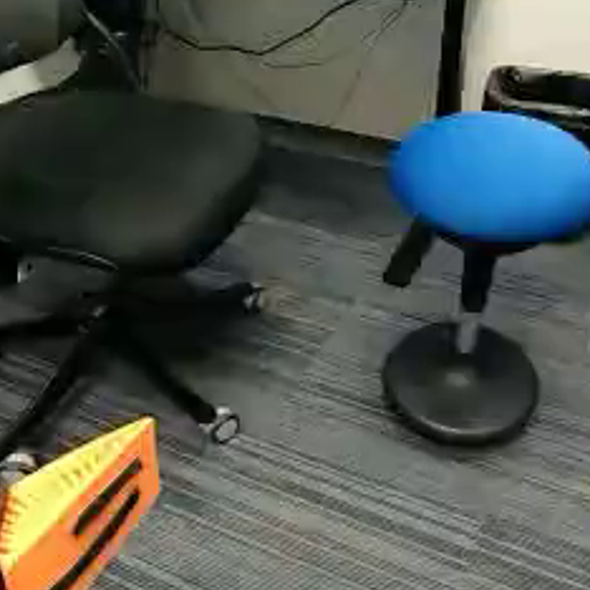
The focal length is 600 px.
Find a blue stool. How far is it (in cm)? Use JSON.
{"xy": [495, 185], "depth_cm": 84.0}
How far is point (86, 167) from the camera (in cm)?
91.8
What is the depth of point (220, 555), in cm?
101.5
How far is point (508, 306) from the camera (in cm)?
149.4
